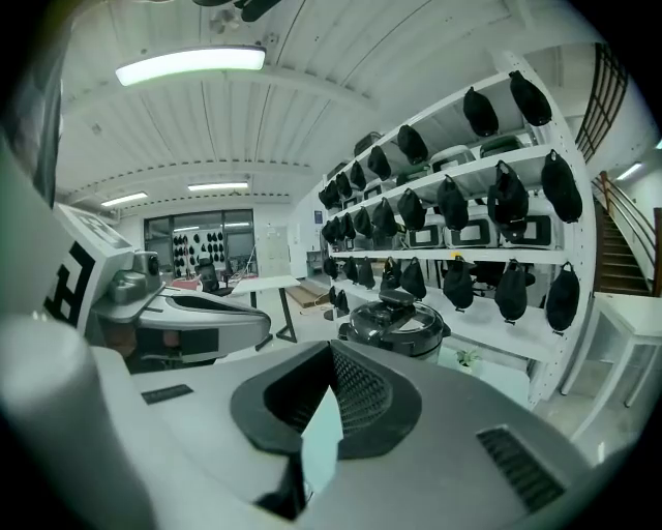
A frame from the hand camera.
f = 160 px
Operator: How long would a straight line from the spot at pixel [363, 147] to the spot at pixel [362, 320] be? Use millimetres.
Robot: Around 1453 millimetres, point to point.
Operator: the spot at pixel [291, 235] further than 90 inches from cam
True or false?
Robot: true
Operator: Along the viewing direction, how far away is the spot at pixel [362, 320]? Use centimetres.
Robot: It's 35.7 centimetres away.
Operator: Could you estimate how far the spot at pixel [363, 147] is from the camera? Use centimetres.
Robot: The spot at pixel [363, 147] sits about 118.5 centimetres away.
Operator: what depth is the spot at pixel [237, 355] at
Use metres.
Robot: It's 1.458 metres away.
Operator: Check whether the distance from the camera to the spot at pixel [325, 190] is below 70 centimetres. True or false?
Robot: false
